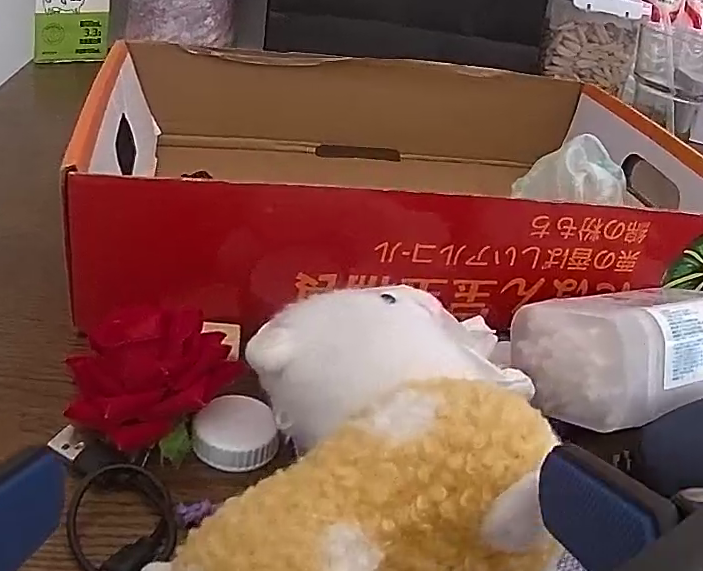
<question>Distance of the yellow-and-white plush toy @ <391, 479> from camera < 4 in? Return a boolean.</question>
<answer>false</answer>
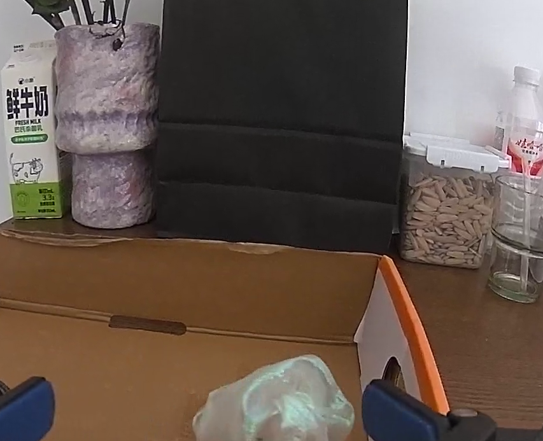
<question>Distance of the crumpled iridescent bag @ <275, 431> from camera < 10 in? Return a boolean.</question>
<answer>true</answer>
